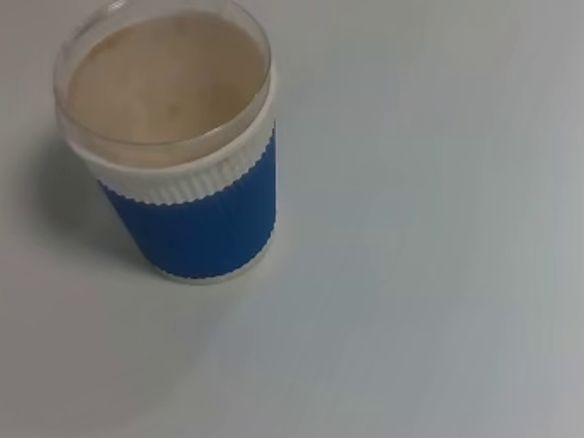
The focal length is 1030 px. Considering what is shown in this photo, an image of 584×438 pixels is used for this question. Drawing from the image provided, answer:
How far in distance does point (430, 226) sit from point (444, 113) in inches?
2.47

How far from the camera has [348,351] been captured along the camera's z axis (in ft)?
1.245

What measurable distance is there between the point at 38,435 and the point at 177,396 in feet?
0.159

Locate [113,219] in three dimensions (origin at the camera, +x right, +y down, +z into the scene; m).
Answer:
(-0.072, 0.000, 0.427)

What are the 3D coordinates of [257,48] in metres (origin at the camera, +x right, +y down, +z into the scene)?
(-0.012, -0.058, 0.357)

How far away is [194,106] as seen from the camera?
0.368m

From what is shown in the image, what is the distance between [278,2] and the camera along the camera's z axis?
50.2 cm

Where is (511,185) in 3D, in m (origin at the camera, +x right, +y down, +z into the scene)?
(0.091, -0.014, 0.421)

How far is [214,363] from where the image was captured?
382 millimetres

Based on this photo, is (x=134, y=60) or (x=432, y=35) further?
(x=432, y=35)

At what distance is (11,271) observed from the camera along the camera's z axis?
1.363ft

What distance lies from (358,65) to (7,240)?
6.69 inches

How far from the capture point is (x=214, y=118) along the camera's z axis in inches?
13.51

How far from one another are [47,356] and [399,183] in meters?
0.154

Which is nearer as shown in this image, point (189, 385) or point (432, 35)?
point (189, 385)

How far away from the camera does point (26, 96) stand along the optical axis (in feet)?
1.557

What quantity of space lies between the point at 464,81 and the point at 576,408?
16.6 centimetres

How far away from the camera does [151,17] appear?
371 mm

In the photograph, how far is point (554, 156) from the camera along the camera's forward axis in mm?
429
